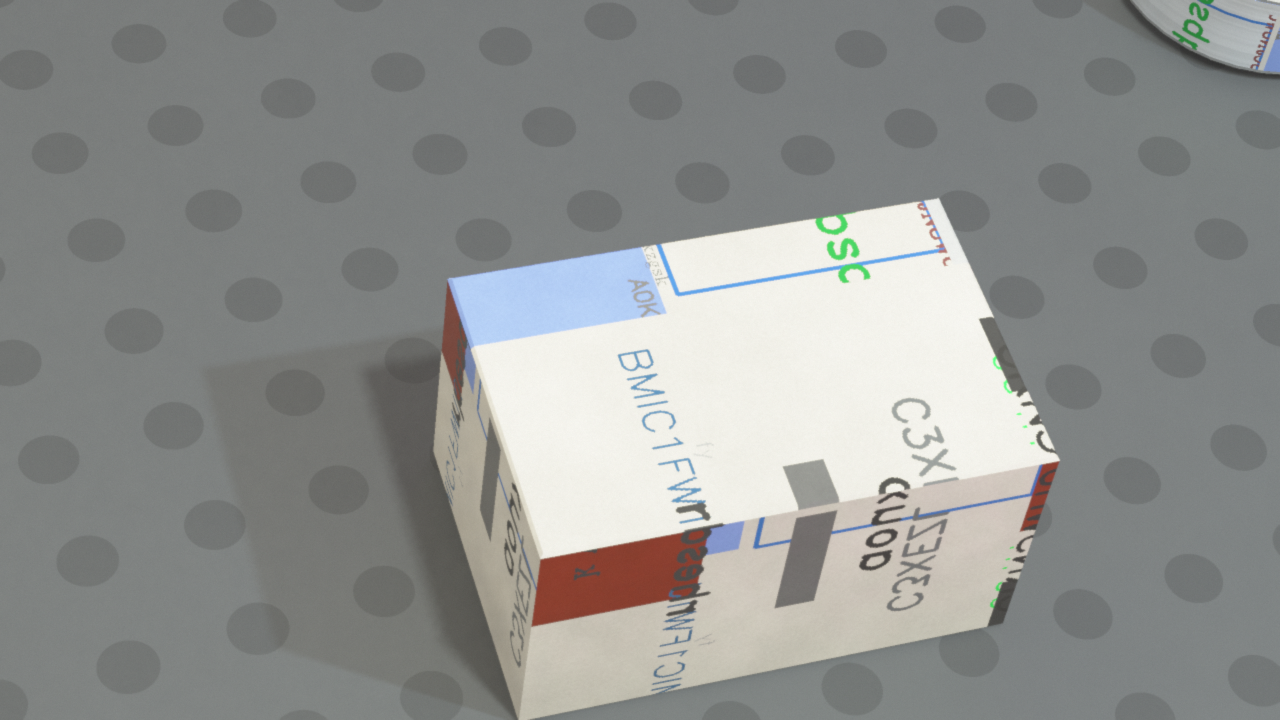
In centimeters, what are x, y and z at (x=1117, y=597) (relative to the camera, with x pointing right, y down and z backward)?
(11.6, 5.8, -74.9)

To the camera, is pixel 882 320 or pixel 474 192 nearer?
pixel 882 320

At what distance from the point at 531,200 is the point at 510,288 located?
0.11m

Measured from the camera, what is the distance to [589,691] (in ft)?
2.32

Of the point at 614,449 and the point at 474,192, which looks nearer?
the point at 614,449

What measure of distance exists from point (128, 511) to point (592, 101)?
0.18m

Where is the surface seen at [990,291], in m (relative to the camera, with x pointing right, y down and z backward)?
(0.091, -0.018, -0.806)

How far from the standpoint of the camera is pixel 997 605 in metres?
0.73

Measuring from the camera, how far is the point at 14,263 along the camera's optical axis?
779 mm

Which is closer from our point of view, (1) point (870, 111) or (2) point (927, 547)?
(2) point (927, 547)

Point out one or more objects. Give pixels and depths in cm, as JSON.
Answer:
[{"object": "box", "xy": [734, 454], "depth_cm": 68.0}]

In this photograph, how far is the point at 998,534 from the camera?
70.6 centimetres

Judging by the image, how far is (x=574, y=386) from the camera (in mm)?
687

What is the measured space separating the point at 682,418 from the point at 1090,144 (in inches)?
8.14

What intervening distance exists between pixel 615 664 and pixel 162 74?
22.5 cm

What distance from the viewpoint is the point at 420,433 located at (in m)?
0.76

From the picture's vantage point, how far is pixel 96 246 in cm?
78.5

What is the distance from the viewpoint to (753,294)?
2.325ft
